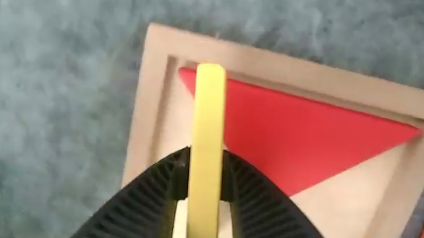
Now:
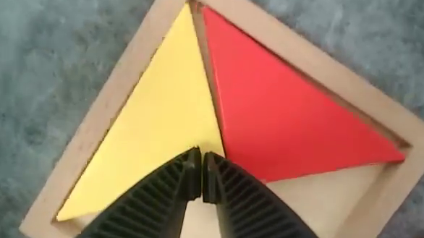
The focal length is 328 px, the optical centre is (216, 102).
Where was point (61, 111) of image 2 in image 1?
[103, 179]
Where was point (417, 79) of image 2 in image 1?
[419, 50]
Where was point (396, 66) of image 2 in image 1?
[392, 45]
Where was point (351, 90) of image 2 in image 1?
[350, 89]
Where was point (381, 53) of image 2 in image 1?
[374, 38]
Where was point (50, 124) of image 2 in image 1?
[99, 191]
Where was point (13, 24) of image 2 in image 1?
[36, 123]
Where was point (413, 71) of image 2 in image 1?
[413, 43]
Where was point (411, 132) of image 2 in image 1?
[423, 108]
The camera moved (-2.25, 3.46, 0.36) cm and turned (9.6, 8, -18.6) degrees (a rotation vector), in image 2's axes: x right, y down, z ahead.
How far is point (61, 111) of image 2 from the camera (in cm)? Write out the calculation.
In image 1: (103, 179)
Lens distortion: small
With the camera's turn undone = (103, 179) rotated by (-9.6, -8, 18.6) degrees = (12, 193)
Parallax in y = 193 - 111 = 82 px
Pixels from centre = 193 - 102 = 91 px
Depth = (focal length · move down - pixels from centre · move ahead) / parallax = (328 · 3.46 - 91 · 0.36) / 82 = (1134.88 - 32.76) / 82 = 1102.12 / 82 = 13.4 cm
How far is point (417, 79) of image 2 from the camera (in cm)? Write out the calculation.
In image 1: (419, 50)
Lens distortion: small
With the camera's turn undone = (419, 50) rotated by (-9.6, -8, 18.6) degrees = (358, 162)
Parallax in y = 162 - 79 = 83 px
Pixels from centre = 162 - 102 = 60 px
Depth = (focal length · move down - pixels from centre · move ahead) / parallax = (328 · 3.46 - 60 · 0.36) / 83 = (1134.88 - 21.6) / 83 = 1113.28 / 83 = 13.4 cm
